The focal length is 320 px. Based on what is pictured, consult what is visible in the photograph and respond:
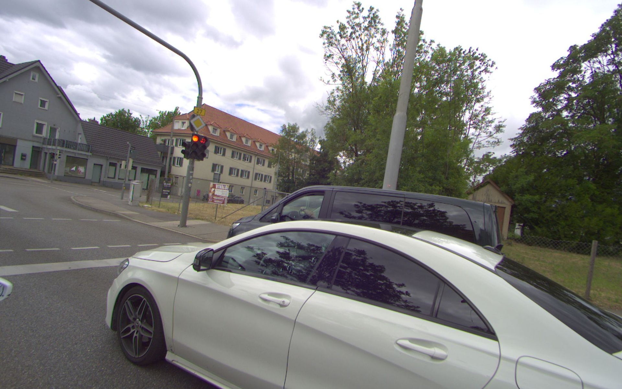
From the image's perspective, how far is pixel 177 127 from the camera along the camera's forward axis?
51.3 metres

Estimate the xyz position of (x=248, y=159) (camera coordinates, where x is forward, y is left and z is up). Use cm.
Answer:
(5895, 1173, 778)

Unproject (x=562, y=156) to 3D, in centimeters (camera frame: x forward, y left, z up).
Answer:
(2234, -1749, 312)

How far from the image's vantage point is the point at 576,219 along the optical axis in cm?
1883

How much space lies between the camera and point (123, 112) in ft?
161

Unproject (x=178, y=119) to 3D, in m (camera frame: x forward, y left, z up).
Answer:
(50.89, 21.28, 12.82)

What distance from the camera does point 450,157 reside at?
12.2m

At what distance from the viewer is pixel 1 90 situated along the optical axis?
32.6 metres

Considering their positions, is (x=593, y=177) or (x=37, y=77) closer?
(x=593, y=177)

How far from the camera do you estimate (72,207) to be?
45.2 ft

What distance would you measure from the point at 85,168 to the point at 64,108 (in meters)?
7.53

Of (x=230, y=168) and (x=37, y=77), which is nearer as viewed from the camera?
(x=37, y=77)

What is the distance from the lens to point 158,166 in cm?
4349

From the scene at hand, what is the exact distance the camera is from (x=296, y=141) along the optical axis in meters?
43.0

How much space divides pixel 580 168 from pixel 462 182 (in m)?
12.1

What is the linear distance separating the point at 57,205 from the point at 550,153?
2788 cm

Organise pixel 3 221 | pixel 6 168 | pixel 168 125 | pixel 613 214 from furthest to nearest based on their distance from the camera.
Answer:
pixel 168 125 → pixel 6 168 → pixel 613 214 → pixel 3 221

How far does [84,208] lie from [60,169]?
26825 millimetres

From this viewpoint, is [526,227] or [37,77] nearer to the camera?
[526,227]

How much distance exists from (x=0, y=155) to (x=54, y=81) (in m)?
9.38

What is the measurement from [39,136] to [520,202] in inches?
1841

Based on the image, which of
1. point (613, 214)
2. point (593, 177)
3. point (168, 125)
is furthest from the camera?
point (168, 125)

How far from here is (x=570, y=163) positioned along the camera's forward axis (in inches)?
798
